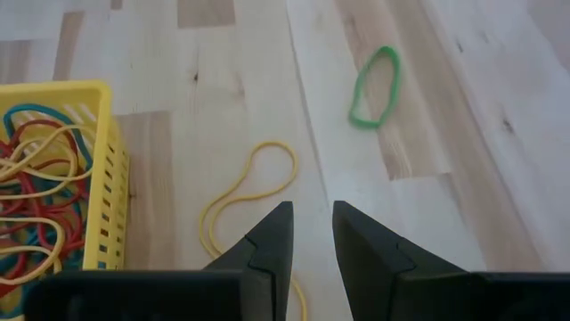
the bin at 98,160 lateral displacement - 9 cm to the left.
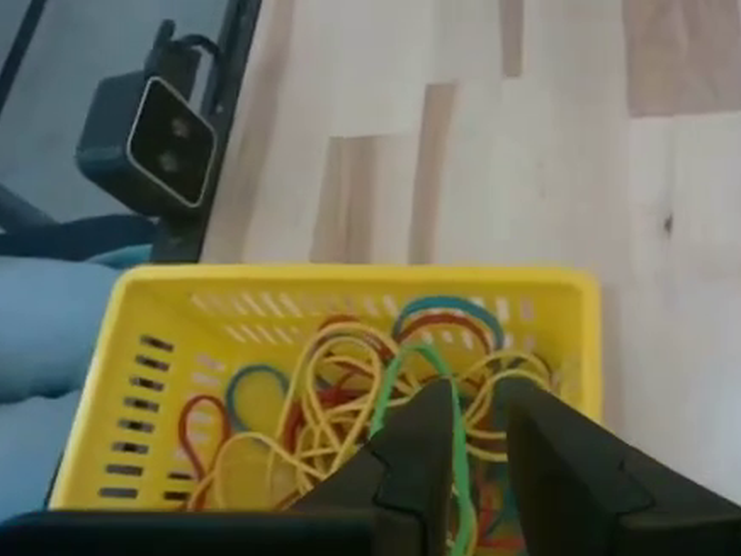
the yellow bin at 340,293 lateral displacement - 4 cm to the left.
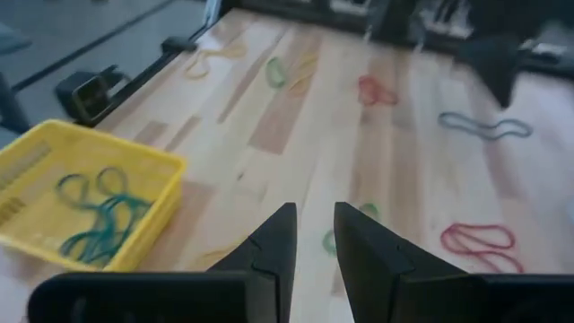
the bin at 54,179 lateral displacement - 24 cm to the left.
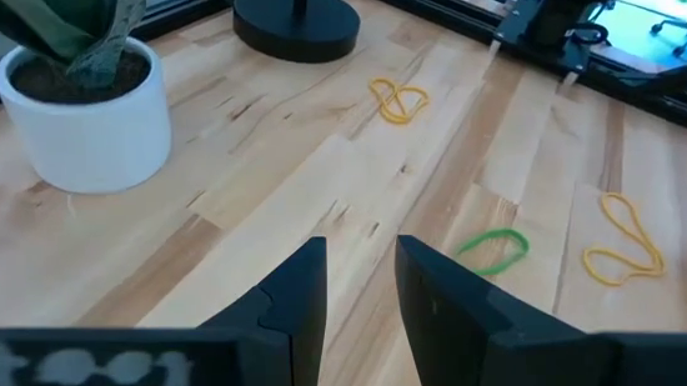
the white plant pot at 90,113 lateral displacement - 15 cm to the left.
